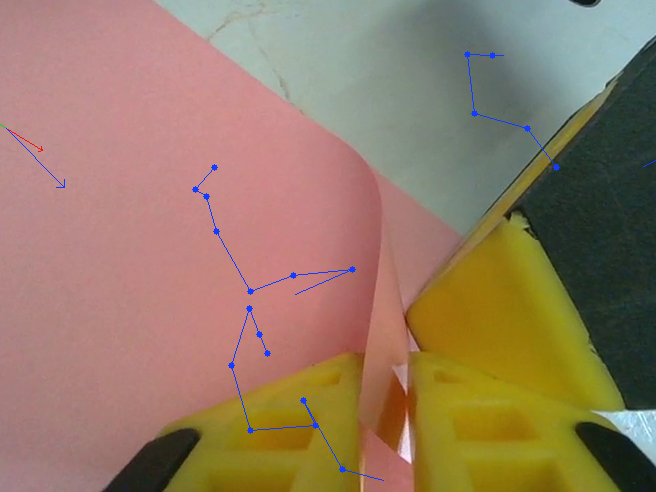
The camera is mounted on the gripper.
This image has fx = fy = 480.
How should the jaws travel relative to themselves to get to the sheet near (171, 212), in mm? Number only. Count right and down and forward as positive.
(-45, -25, 20)
